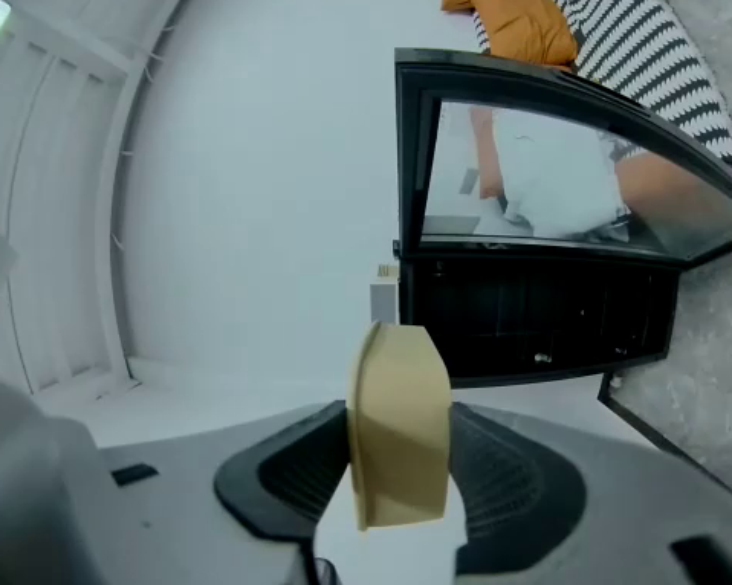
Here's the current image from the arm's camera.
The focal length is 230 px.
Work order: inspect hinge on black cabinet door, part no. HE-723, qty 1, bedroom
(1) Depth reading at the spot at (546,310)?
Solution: About 67.1 centimeters.
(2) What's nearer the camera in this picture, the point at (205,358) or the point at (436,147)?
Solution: The point at (436,147).
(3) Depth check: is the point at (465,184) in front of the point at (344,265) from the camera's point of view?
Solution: Yep.
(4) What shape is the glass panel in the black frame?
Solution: Four-sided, roughly rectangular
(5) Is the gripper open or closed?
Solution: It is closed on something between its fingers.
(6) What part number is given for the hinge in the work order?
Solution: HE-723
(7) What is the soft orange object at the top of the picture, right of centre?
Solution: A pillow or cushion
